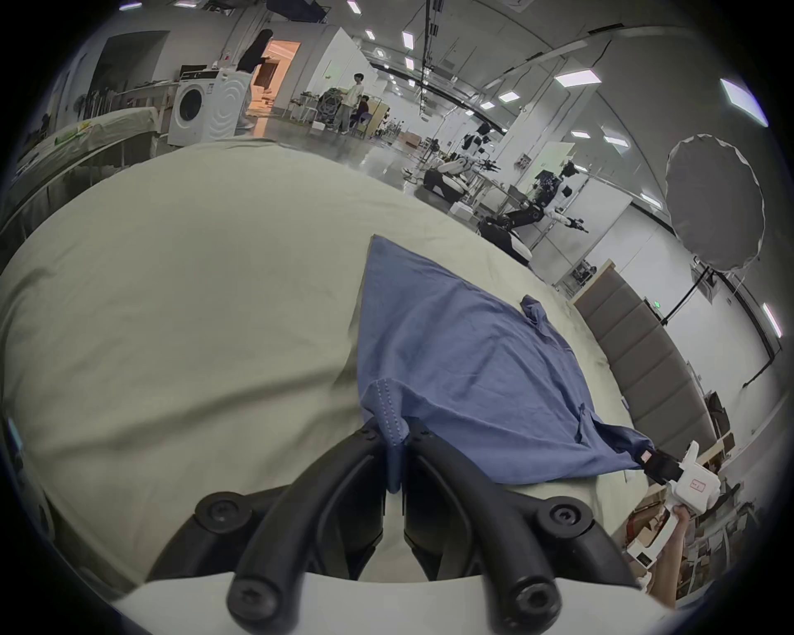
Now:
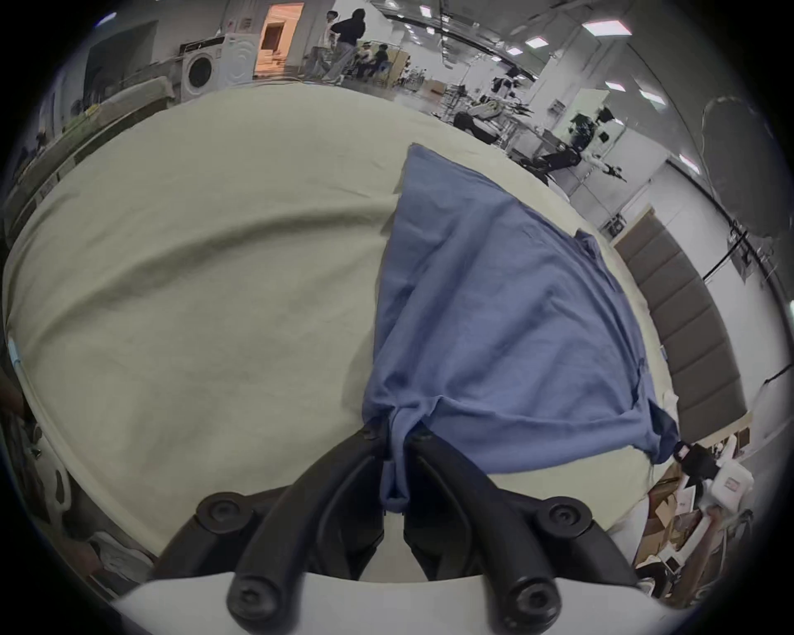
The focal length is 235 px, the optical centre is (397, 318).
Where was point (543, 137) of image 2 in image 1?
[508, 193]
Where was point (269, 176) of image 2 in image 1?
[226, 322]
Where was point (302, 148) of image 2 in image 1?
[258, 272]
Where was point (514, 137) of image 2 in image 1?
[481, 193]
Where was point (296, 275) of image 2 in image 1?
[257, 444]
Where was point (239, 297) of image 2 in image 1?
[218, 462]
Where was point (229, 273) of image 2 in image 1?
[207, 441]
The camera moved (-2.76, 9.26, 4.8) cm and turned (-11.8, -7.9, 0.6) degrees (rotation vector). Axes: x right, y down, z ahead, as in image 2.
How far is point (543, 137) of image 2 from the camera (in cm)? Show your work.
Same point in image 1: (508, 193)
Lens distortion: too large to triangulate
Estimated depth ~ 239.1 cm
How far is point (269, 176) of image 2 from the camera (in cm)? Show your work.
Same point in image 1: (226, 322)
Lens distortion: too large to triangulate
Estimated depth ~ 16.9 cm
